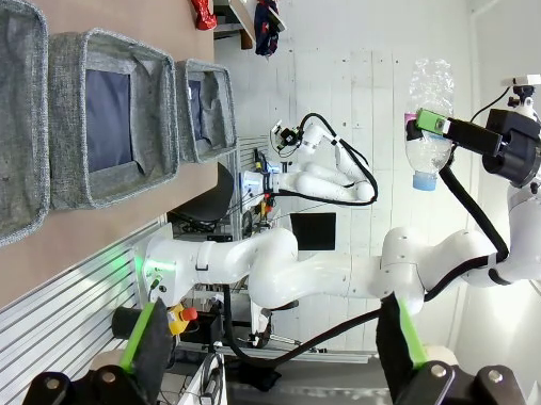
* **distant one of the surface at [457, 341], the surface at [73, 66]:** The surface at [457, 341]
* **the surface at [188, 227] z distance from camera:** 195 centimetres
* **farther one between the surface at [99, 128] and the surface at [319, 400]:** The surface at [319, 400]
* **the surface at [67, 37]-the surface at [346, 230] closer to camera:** The surface at [67, 37]
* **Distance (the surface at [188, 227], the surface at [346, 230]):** 199 centimetres
